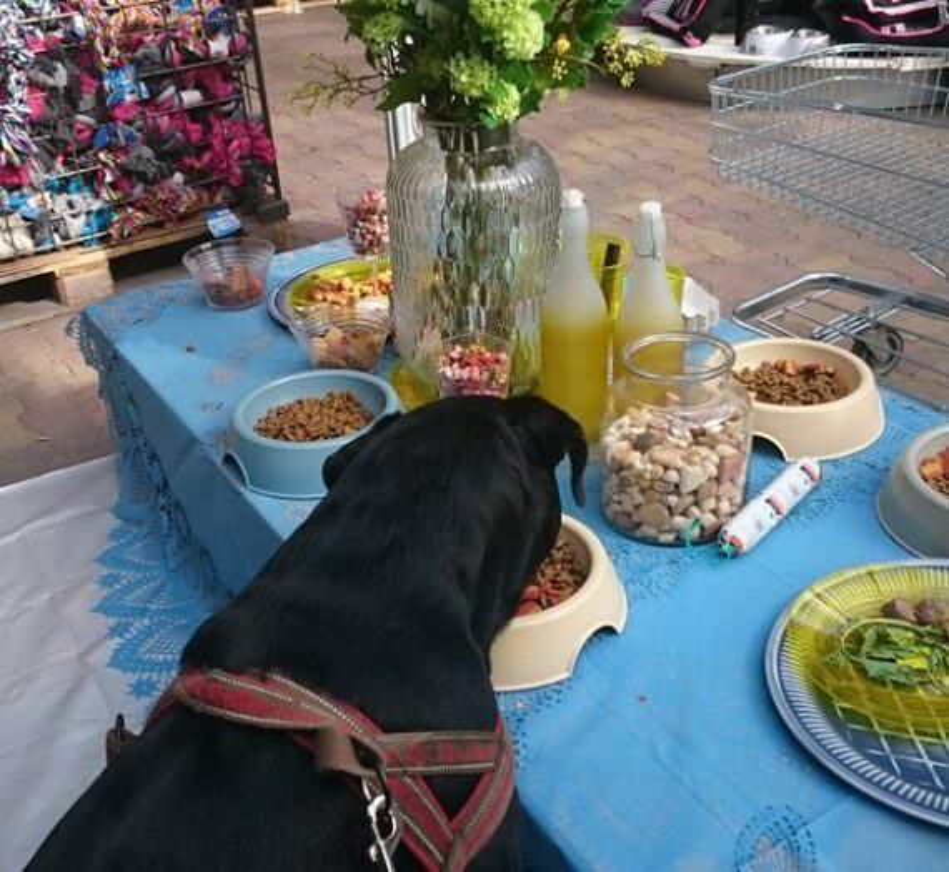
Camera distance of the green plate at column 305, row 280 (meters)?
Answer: 2.23 metres.
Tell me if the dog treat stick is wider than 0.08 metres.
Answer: No
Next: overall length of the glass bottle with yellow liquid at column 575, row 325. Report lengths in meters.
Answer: close to 0.27 metres
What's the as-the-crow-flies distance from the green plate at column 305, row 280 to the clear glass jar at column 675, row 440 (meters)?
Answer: approx 0.79 metres
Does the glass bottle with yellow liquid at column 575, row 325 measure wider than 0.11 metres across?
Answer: No
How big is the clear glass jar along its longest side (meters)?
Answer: My estimate is 0.21 metres.
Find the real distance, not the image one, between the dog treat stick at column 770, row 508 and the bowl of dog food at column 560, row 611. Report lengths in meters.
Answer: About 0.28 metres.
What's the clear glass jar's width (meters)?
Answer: 0.15 metres, roughly.
